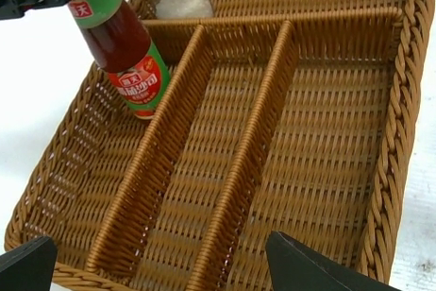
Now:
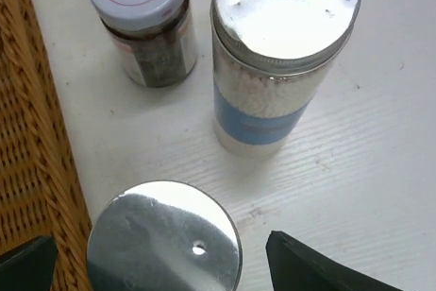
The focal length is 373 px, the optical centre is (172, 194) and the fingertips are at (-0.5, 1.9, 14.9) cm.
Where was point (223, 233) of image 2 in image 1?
out of view
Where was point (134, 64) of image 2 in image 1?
out of view
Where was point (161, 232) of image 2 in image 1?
out of view
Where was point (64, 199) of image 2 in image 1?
[395, 218]
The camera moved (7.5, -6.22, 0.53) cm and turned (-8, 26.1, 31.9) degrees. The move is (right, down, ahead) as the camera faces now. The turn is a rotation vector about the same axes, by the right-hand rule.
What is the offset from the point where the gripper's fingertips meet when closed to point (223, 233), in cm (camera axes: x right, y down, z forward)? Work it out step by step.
Match in image 1: out of view, so can't triangulate
Depth ≈ 13.0 cm
Right of the camera = (x − centre x) × depth / focal length = (223 − 172) × 13.0 / 373 = 1.8 cm
Down from the camera = (y − centre y) × depth / focal length = (233 − 194) × 13.0 / 373 = 1.4 cm
From the fingertips = (right, down, depth) − fingertips = (1.8, 1.4, 13.0) − (-0.5, 1.9, 14.9) = (2.3, -0.5, -1.9) cm
Would closing now pinch that exact spot? maybe
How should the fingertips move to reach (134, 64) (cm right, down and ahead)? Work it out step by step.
Match in image 1: out of view, so can't triangulate
Depth ≈ 26.7 cm
Right of the camera = (x − centre x) × depth / focal length = (134 − 172) × 26.7 / 373 = -2.7 cm
Down from the camera = (y − centre y) × depth / focal length = (64 − 194) × 26.7 / 373 = -9.3 cm
From the fingertips = (right, down, depth) − fingertips = (-2.7, -9.3, 26.7) − (-0.5, 1.9, 14.9) = (-2.2, -11.2, 11.8) cm
Would closing now pinch that exact spot? no
